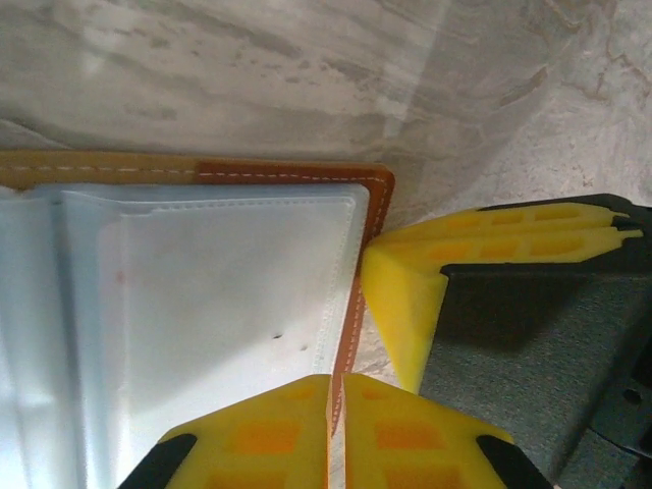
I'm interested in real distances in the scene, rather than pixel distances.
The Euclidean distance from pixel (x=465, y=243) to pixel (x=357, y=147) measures 3.7 centimeters.
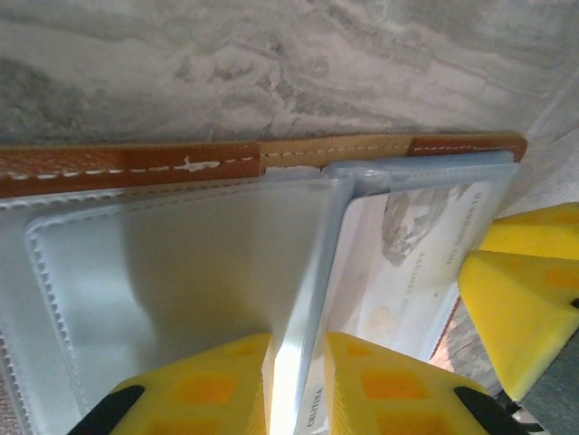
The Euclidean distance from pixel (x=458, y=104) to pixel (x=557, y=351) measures 6.7 centimeters.
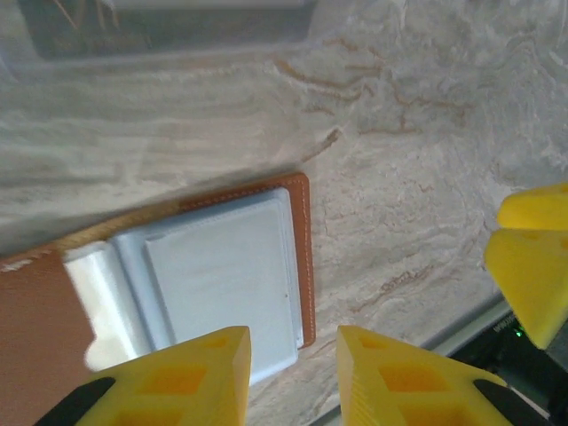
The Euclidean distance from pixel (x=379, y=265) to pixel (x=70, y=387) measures 17.1 centimeters.
